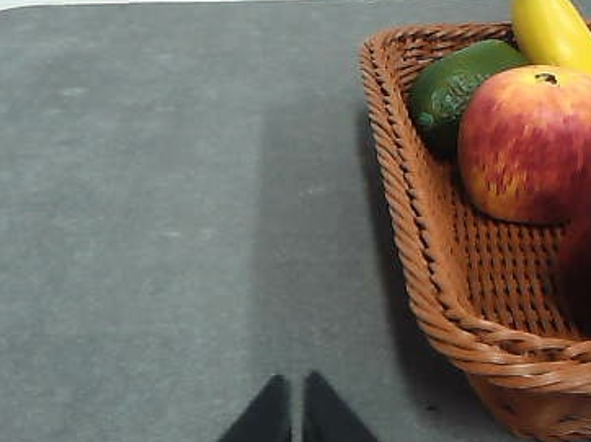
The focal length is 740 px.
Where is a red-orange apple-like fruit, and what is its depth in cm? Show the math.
Pixel: (537, 128)
Edges: (530, 221), (543, 65)
Apparent size = sqrt((543 - 530)**2 + (221 - 65)**2) = 157 px
Physical size ~ 7.1 cm
Distance = focal length * physical size / apparent size = 740 * 7.1 / 157 = 33.5 cm
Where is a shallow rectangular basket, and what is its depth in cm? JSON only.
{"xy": [479, 273], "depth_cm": 32.4}
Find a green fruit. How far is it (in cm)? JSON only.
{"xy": [443, 87], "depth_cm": 38.8}
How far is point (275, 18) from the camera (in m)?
0.666
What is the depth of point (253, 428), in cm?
10.1
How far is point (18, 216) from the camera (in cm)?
38.9
